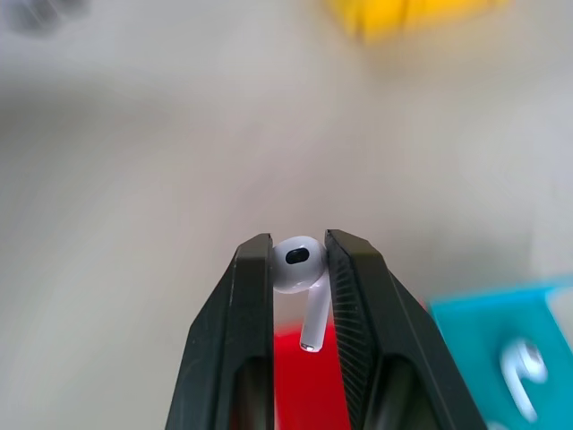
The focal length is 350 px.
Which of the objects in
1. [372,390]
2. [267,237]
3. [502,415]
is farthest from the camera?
[502,415]

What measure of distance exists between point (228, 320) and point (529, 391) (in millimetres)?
168

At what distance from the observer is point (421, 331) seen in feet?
0.205

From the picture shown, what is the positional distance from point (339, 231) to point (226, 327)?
0.044 meters

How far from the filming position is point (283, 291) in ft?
0.318

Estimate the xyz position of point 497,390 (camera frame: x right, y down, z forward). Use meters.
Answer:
(0.099, 0.079, 0.161)

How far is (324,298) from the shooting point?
10.3cm

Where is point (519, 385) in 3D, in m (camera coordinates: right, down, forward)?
(0.108, 0.077, 0.159)

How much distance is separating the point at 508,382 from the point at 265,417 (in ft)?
0.493

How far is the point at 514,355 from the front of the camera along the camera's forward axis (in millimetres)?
166

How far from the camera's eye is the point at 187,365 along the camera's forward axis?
2.39 inches

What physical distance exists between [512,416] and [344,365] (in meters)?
0.131

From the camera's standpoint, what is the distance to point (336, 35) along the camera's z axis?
28.1 cm

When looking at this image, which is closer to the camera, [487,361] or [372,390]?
[372,390]

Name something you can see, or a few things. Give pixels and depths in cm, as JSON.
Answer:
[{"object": "earbud", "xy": [299, 262], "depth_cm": 9.6}]

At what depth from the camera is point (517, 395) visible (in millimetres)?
158

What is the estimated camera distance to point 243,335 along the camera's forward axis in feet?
0.202

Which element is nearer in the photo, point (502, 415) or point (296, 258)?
point (296, 258)
